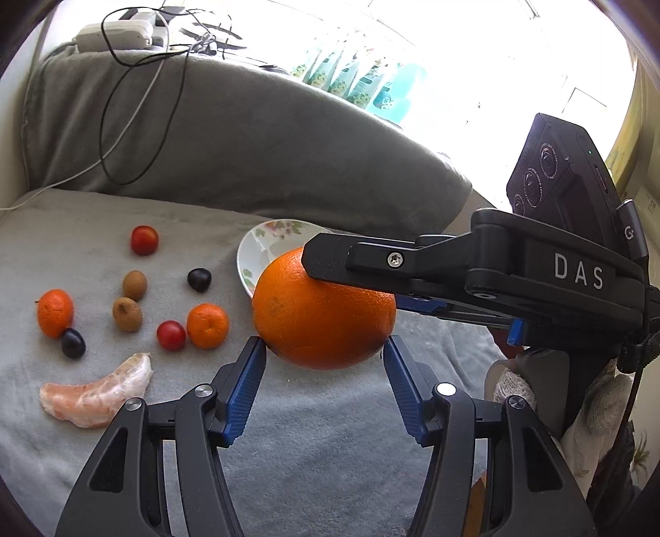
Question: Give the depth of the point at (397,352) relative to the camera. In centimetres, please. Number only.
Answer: 10.1

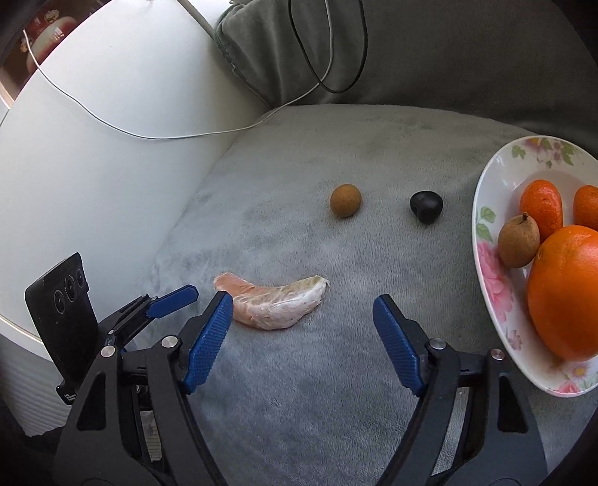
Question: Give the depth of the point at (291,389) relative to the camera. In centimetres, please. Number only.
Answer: 13.3

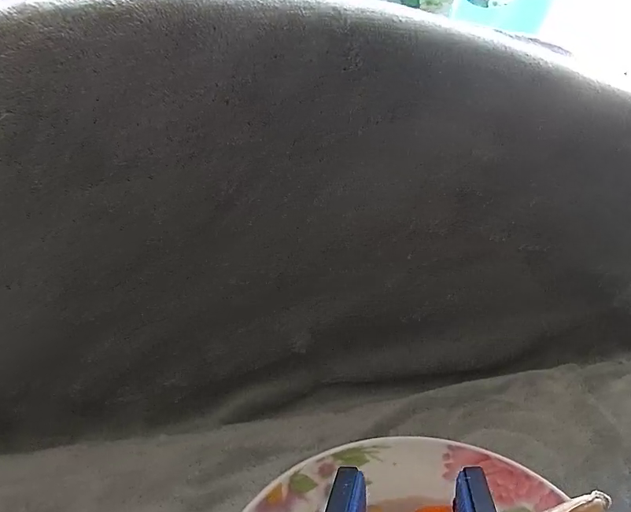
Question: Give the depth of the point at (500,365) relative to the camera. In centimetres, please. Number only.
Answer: 29.8

